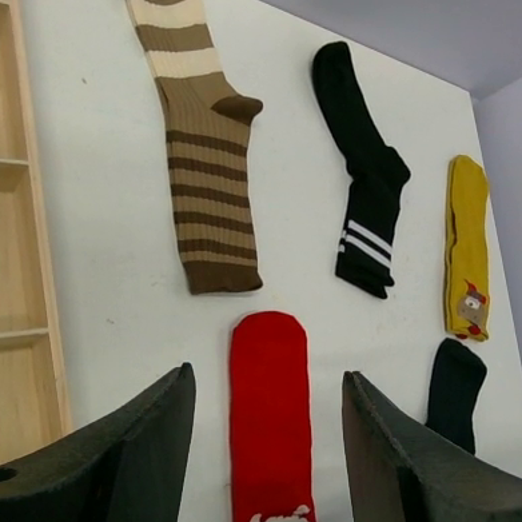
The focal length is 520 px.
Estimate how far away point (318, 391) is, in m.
0.512
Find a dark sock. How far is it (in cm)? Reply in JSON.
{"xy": [379, 174], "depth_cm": 60.8}
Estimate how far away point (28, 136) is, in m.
0.332
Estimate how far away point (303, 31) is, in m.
0.589
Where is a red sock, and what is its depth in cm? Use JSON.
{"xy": [270, 391], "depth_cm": 47.1}
